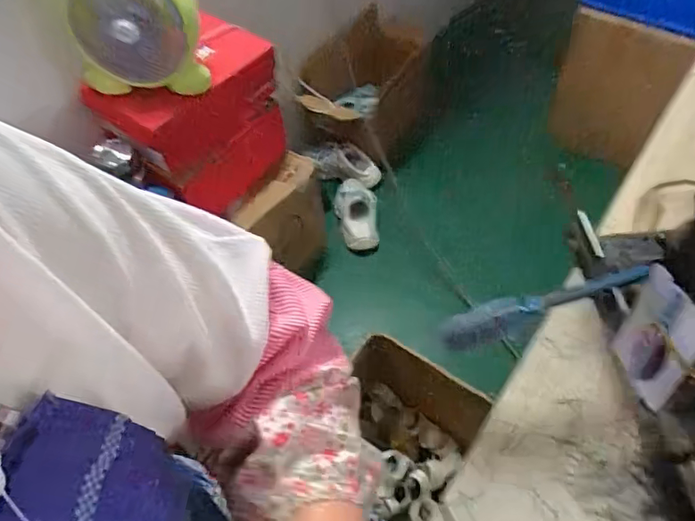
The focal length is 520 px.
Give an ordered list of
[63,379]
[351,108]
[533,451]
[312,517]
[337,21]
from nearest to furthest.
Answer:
[63,379]
[312,517]
[533,451]
[337,21]
[351,108]

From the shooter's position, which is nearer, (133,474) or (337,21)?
(133,474)

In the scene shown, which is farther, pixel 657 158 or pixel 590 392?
pixel 657 158

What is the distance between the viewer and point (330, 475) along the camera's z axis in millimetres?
256

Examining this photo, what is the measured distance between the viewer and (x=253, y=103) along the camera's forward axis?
1044 millimetres

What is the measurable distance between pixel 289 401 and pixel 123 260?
0.114 meters

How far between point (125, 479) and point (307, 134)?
1510 millimetres

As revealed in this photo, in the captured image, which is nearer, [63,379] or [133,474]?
[63,379]

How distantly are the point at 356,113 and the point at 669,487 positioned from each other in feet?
4.181

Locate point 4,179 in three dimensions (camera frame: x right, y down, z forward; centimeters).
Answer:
(-11.3, -2.7, 17.3)

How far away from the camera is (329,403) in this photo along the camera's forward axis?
287 millimetres

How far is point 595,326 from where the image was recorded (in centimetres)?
46.1

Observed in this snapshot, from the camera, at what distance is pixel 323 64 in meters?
1.486

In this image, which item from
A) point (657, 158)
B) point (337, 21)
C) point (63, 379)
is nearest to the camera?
point (63, 379)

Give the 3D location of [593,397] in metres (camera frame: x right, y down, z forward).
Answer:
(0.204, 0.113, 0.432)

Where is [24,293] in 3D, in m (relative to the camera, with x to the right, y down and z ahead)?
(-0.104, 0.011, 0.168)

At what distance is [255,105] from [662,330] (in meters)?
0.897

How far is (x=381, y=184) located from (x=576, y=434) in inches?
44.45

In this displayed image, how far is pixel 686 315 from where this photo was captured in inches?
11.82

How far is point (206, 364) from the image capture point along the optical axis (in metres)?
0.253

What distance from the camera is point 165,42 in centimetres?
92.7

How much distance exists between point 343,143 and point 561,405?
1.262 meters

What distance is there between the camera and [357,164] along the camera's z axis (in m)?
1.550
